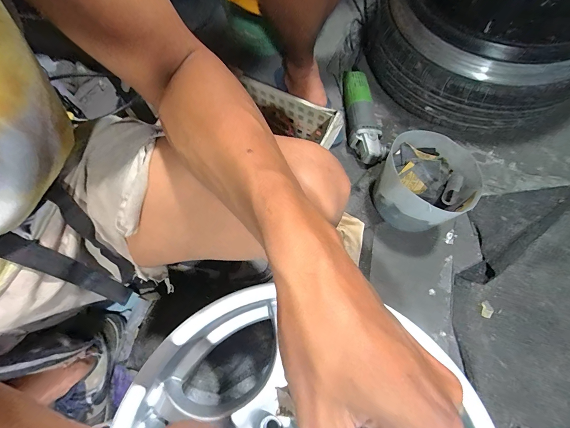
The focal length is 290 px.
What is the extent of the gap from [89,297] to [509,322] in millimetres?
725

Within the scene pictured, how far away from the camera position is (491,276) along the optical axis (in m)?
0.58

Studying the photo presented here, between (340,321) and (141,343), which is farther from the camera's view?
(141,343)

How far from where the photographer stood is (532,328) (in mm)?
546

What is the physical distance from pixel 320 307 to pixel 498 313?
1.998 ft

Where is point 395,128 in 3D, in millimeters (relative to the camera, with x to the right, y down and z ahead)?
(292, -225, 754)

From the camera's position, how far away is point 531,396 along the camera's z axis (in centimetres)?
49.8

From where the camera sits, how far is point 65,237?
317 millimetres

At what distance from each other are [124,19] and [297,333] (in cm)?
23.9

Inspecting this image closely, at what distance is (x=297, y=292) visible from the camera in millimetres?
136

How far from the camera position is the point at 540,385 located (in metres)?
0.51

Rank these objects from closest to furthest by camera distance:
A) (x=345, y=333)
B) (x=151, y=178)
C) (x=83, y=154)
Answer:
(x=345, y=333) < (x=151, y=178) < (x=83, y=154)

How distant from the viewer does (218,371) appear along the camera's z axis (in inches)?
21.44

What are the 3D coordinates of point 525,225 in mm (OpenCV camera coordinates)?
(519, 25, 616)

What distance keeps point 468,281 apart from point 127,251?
62.5cm

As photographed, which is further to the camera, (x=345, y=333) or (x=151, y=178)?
(x=151, y=178)

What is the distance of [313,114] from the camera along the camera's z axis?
2.018 ft

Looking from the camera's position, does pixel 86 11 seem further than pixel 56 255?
No

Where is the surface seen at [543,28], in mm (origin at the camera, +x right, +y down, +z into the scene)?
(467, -335, 516)

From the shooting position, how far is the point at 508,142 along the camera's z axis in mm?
683

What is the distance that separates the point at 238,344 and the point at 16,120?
490 millimetres

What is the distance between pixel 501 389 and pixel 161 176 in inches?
25.73

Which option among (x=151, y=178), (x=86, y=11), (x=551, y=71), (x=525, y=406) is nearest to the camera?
(x=86, y=11)
